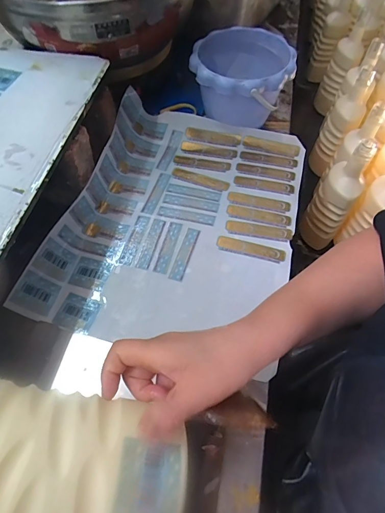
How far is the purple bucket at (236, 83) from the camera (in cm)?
56.5
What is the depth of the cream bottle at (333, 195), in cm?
68.6
